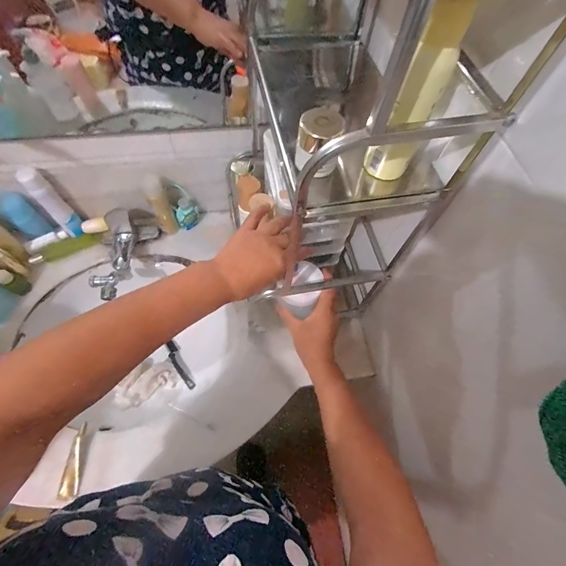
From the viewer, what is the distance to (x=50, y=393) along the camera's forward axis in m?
0.229

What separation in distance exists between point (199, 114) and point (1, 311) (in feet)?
2.332

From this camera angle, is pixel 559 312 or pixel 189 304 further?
pixel 189 304

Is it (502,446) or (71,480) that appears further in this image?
(71,480)

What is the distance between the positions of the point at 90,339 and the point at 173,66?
0.973m

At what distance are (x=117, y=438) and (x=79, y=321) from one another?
358 mm

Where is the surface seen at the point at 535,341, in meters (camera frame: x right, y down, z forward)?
(0.203, 0.047, 0.245)

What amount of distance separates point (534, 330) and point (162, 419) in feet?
1.749

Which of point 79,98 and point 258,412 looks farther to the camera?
point 79,98

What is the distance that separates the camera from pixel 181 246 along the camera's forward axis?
71.1cm

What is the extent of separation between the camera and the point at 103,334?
10.40 inches

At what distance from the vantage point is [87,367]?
0.250 meters

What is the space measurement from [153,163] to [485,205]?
1.826 feet

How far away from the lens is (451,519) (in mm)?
410

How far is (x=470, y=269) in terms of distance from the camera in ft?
1.019

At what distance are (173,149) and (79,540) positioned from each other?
563 millimetres

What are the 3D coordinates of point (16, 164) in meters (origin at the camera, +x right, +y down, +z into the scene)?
(-0.474, -0.211, 0.542)

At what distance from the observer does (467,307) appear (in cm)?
31.9

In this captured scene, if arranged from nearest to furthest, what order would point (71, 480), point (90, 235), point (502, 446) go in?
point (502, 446)
point (71, 480)
point (90, 235)

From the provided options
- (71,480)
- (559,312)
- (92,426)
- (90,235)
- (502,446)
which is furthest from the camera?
(90,235)

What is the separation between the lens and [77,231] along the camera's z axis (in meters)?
0.644

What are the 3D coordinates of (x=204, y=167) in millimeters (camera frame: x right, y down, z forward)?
(-159, -234, 616)

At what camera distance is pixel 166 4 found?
797mm
